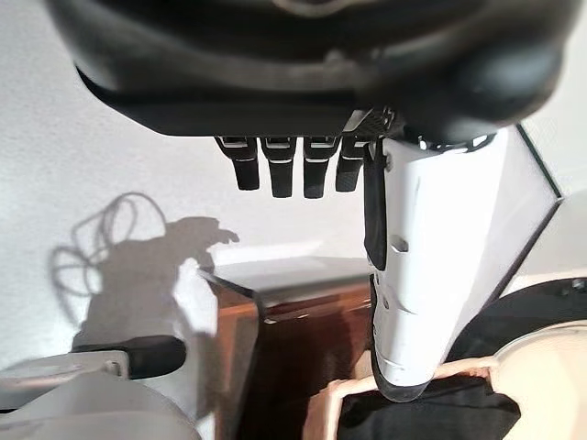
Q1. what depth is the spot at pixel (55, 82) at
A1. 0.566m

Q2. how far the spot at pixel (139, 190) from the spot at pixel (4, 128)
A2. 0.235m

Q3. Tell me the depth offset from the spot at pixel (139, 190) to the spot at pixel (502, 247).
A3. 0.488m

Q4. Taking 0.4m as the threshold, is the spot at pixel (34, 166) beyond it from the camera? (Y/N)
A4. Y

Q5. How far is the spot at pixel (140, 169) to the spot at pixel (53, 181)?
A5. 0.140m

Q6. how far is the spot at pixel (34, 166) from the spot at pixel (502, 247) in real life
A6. 1.324m

